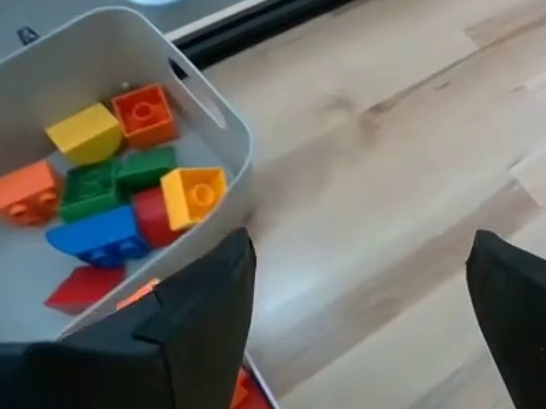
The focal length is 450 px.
Q: Distance, please: fingertips to the blocks at (121,177). (in centimetres) Just the number.
A: 20.5
